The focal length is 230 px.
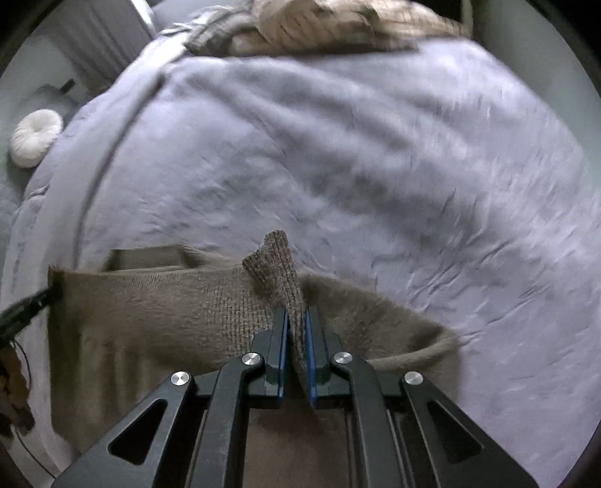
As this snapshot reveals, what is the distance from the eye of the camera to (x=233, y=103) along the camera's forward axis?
221 mm

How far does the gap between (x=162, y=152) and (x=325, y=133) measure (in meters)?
0.21

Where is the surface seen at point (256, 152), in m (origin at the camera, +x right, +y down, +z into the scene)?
(-0.033, -0.094, 0.192)

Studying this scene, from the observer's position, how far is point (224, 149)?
0.670 ft

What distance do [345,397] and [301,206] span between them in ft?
0.46

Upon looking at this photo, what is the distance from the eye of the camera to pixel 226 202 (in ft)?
0.62

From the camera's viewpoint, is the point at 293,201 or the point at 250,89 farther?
the point at 250,89

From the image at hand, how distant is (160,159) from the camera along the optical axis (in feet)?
0.78

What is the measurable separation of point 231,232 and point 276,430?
0.493 ft

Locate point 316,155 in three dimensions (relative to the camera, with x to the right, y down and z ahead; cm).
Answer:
(1.9, -8.3, 17.6)

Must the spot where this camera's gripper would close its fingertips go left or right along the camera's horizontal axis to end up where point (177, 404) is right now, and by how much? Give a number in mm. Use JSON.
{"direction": "left", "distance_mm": 35}

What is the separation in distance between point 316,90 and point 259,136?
3.00 inches

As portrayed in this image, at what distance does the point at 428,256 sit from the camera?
5.56 inches

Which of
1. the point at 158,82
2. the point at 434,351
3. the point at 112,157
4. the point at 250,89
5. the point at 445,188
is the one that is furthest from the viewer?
the point at 158,82

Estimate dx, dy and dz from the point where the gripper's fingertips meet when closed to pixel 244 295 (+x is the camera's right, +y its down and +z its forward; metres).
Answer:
(-0.031, -0.012, 0.007)

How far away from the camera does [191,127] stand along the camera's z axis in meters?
0.24

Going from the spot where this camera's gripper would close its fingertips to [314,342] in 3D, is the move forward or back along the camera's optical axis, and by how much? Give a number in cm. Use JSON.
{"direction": "back", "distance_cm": 4.4}

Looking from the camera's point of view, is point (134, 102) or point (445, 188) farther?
point (134, 102)

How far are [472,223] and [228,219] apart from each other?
0.19m

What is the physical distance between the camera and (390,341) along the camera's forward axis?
131 millimetres

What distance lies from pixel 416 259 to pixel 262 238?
0.11m

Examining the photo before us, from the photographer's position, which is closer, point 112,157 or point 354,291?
point 354,291

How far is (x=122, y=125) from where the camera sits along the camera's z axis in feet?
1.05

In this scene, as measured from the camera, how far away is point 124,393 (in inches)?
5.56

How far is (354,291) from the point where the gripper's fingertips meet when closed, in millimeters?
44

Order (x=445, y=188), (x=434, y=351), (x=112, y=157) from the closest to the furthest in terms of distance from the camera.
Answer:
(x=434, y=351)
(x=445, y=188)
(x=112, y=157)

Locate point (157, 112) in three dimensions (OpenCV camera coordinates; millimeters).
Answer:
(-251, -266, 309)
